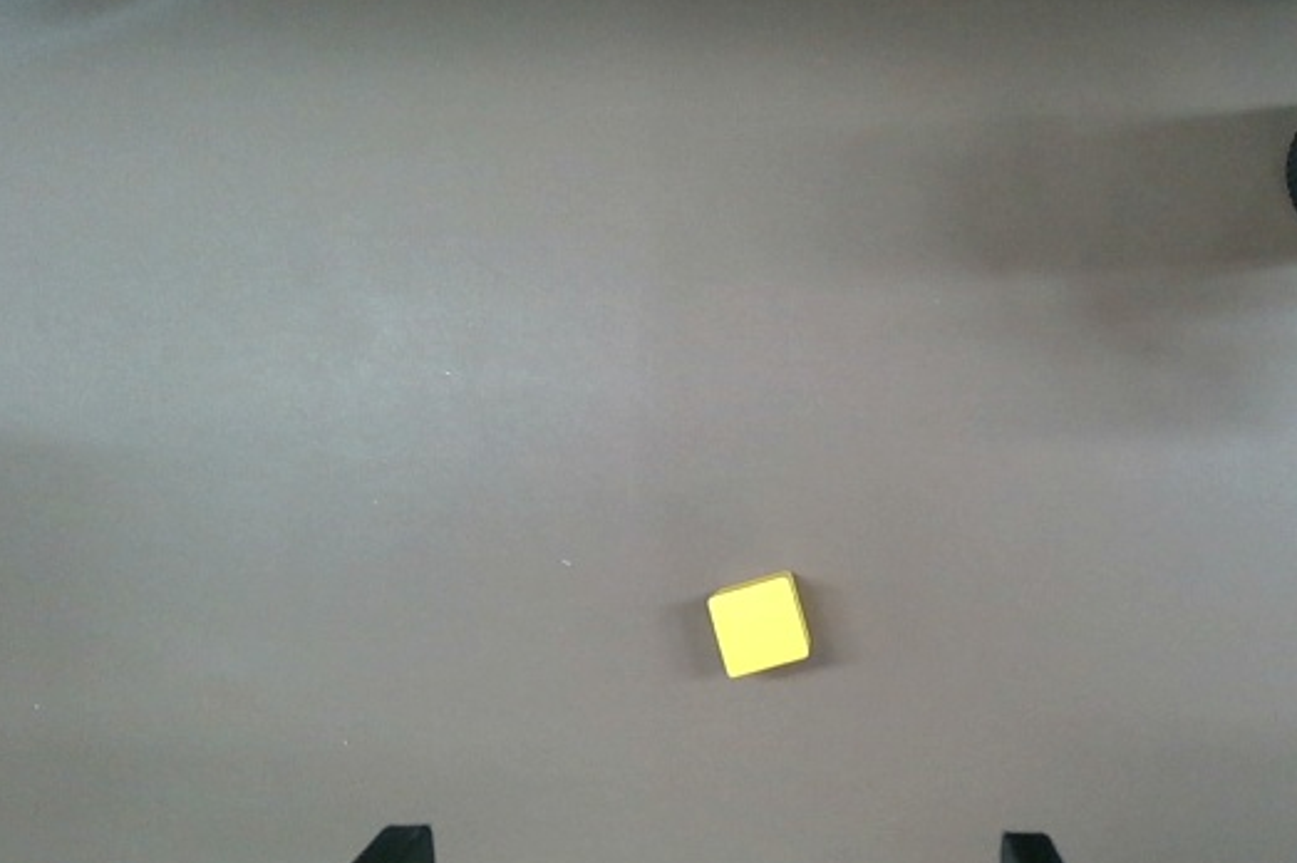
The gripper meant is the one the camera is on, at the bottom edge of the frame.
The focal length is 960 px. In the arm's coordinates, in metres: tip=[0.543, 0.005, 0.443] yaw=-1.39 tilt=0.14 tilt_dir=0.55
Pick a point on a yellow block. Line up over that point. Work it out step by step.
Yellow block: pixel (760, 616)
Where the gripper would land: (800, 619)
Offset right in the picture: about -0.023 m
Offset up in the picture: about 0.002 m
Picture right, in the arm's axes = (cos(yaw), sin(yaw)) = (cos(-1.39), sin(-1.39)) = (0.180, -0.984)
Picture up, in the arm's axes = (-sin(yaw), cos(yaw)) = (0.984, 0.180)
Move = offset right * picture right + offset up * picture up = -0.023 * (0.180, -0.984) + 0.002 * (0.984, 0.180) = (-0.002, 0.023) m
Target = tip + move = (0.543, 0.005) + (-0.002, 0.023) = (0.541, 0.028) m
Distance to move = sqrt((-0.002)^2 + 0.023^2) = 0.023 m
Lined up to begin with (within 0.02 m)? 0.023 >= 0.02, so no
